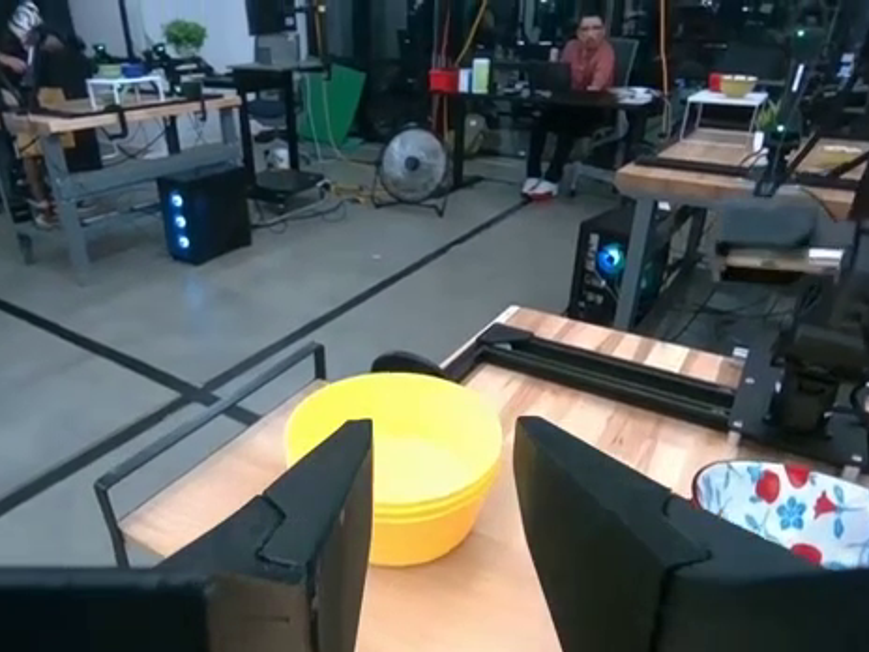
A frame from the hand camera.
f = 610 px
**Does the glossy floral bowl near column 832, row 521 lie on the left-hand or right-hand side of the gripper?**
right

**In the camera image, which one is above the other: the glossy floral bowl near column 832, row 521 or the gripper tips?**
the gripper tips

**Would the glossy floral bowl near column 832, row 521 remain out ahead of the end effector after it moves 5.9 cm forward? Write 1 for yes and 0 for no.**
1

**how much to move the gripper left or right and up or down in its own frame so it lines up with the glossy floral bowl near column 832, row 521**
right by 19.2 cm, then down by 11.7 cm

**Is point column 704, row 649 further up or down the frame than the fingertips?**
down

